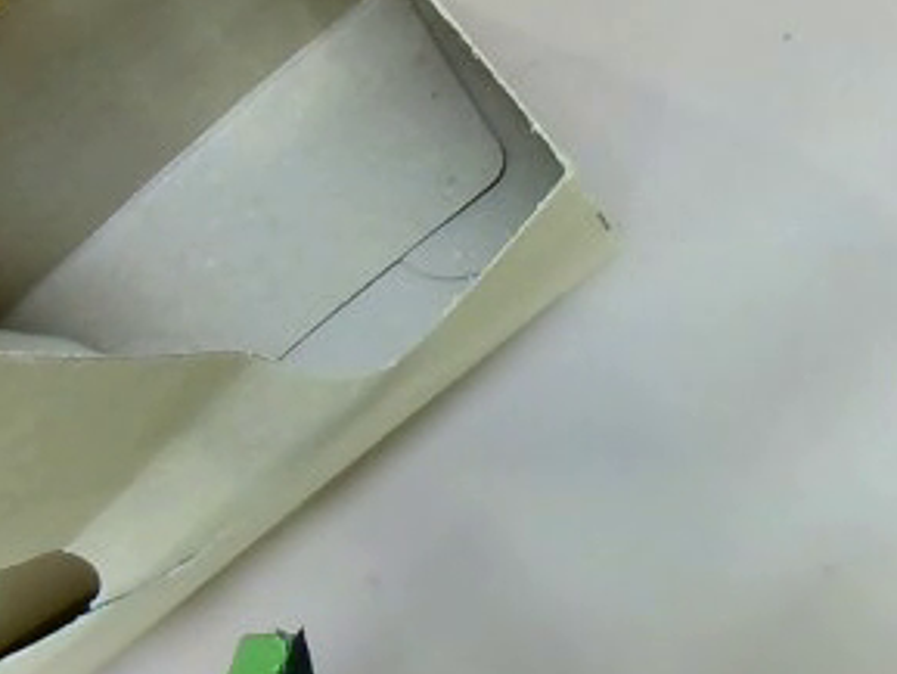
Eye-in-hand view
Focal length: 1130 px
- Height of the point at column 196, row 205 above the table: 0.0 in
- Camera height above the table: 9.4 in
